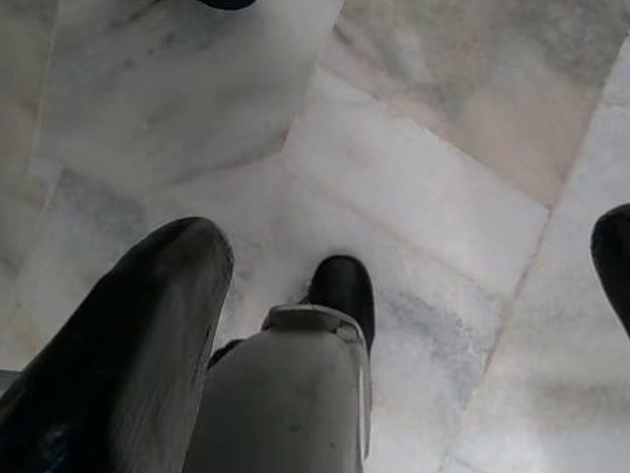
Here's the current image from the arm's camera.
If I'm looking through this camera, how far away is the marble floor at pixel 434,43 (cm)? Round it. 56 centimeters
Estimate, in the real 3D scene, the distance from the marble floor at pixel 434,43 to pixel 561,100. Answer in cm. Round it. 14 centimeters
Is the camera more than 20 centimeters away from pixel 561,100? yes
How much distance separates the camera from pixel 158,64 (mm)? 571 millimeters
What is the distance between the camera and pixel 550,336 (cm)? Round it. 59 centimeters
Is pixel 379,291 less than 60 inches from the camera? yes
